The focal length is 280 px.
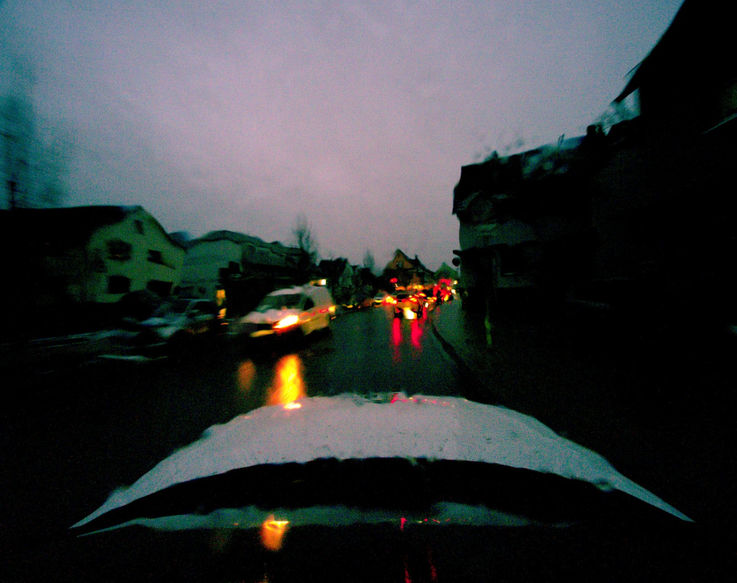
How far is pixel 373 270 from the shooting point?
107ft

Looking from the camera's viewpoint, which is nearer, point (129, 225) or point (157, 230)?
point (129, 225)

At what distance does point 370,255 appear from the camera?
3262 centimetres

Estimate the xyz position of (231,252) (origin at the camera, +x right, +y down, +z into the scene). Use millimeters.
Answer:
(-19290, -4942, 37414)

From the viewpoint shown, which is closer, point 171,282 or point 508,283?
point 508,283

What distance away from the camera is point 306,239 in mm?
19421

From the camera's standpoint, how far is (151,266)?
85.2ft

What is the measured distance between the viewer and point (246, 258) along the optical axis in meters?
38.3

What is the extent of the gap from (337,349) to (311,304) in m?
2.54

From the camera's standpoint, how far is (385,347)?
7.55 metres

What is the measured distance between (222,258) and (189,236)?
6.19 m

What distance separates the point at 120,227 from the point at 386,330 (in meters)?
25.7

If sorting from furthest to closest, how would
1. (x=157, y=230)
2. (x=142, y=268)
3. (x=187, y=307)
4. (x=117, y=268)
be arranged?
(x=157, y=230)
(x=142, y=268)
(x=117, y=268)
(x=187, y=307)

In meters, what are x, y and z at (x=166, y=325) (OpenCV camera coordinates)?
(-5.97, 1.02, 7.96)

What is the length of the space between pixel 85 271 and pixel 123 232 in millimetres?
16069

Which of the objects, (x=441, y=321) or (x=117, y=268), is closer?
(x=441, y=321)

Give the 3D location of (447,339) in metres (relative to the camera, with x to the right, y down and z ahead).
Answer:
(2.27, 1.49, 8.45)

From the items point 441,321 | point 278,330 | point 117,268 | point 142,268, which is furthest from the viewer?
point 142,268

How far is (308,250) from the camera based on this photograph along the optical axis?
18.8m

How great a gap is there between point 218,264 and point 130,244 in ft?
42.7

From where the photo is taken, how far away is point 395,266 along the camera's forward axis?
250 ft

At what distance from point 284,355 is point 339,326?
454cm

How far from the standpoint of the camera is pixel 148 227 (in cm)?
2574
